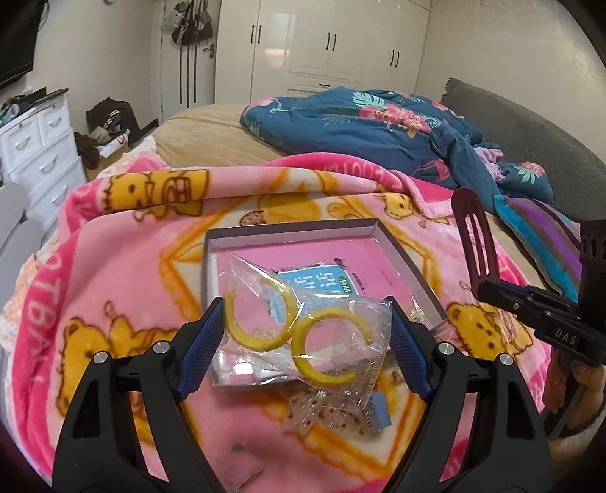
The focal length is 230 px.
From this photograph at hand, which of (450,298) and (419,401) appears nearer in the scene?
(419,401)

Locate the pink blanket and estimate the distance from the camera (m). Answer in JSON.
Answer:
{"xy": [125, 273], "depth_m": 0.275}

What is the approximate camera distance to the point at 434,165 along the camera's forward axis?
637mm

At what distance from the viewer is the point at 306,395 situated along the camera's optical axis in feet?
0.65

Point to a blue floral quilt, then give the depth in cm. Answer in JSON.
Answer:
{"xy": [379, 129], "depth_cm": 56.1}

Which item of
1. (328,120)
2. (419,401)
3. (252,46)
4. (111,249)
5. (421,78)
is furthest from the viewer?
(421,78)

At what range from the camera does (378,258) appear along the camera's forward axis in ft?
1.28

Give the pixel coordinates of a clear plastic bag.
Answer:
(333, 376)

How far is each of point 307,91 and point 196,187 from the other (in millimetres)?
2408

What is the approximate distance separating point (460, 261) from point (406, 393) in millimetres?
312

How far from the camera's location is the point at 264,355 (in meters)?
0.10

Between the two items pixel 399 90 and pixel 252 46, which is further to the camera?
pixel 399 90

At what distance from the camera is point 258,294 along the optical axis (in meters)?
0.10

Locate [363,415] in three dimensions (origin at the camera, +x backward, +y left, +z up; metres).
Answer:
(-0.180, -0.060, -0.173)

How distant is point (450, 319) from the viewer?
31.0 cm

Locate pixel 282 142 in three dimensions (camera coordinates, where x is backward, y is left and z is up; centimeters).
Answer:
(-67.0, 6.2, 30.4)

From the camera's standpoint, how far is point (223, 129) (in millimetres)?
877

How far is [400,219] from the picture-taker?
487 millimetres

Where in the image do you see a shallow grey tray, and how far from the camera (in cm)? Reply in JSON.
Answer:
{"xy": [288, 232], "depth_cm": 37.7}

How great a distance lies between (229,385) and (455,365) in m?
0.19

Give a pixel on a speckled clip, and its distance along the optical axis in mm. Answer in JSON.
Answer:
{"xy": [303, 408], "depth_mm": 187}

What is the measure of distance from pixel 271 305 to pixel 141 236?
1.147 feet
